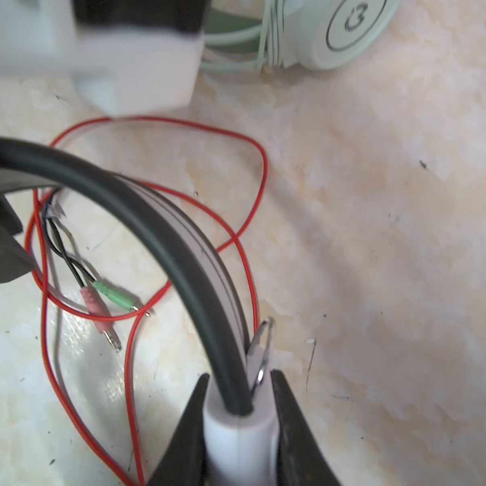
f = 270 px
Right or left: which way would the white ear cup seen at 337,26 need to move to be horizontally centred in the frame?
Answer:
left
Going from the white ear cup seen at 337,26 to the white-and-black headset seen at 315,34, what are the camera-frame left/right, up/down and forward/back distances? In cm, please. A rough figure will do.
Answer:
left: 2 cm, then down: 1 cm, then back: 0 cm
